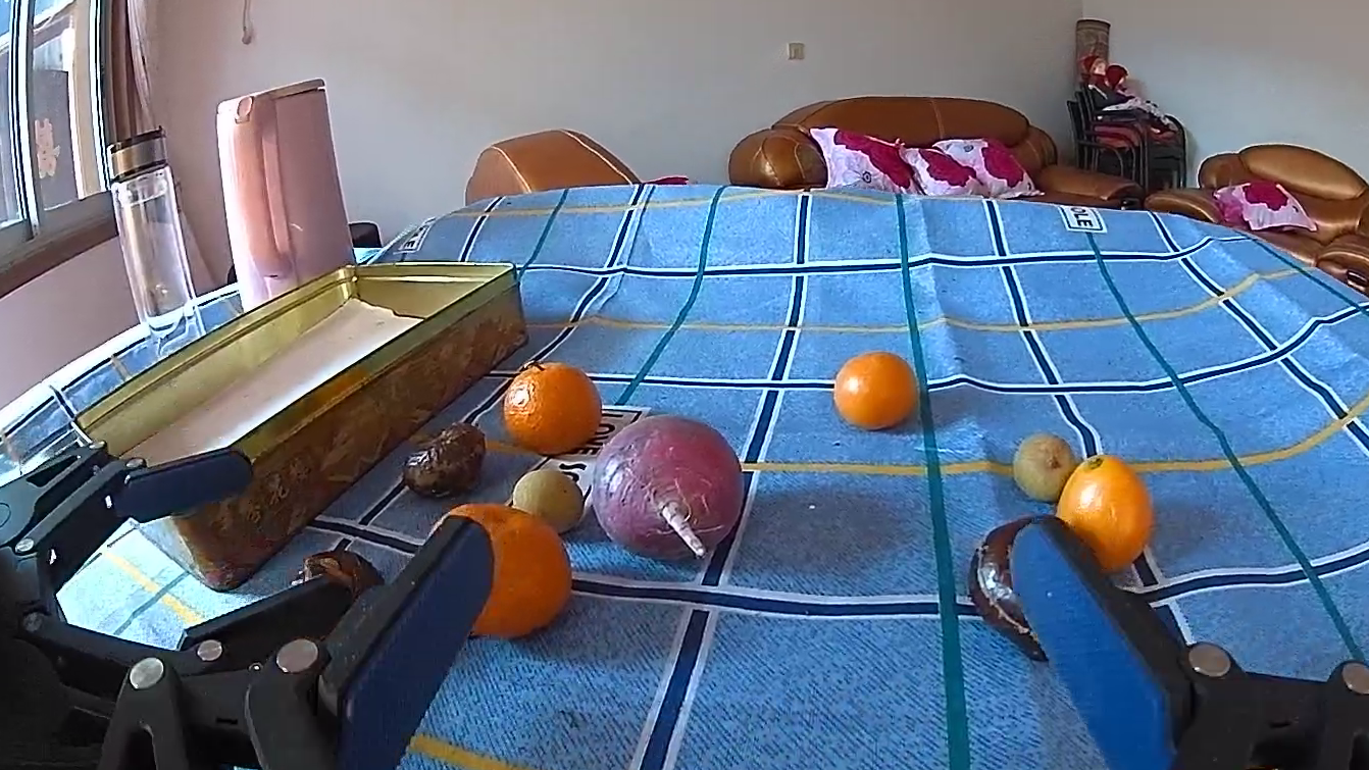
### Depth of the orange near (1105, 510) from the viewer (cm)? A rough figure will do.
It's about 18 cm away.

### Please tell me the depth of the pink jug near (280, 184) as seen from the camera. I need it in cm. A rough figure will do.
It's 44 cm away.

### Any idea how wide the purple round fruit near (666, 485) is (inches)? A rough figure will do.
About 2 in, judging by the image.

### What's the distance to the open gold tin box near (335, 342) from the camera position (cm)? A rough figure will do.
The depth is 41 cm.

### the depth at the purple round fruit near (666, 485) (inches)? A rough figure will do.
Somewhere near 8 in.

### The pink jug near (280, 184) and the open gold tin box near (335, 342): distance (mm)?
Around 179 mm.

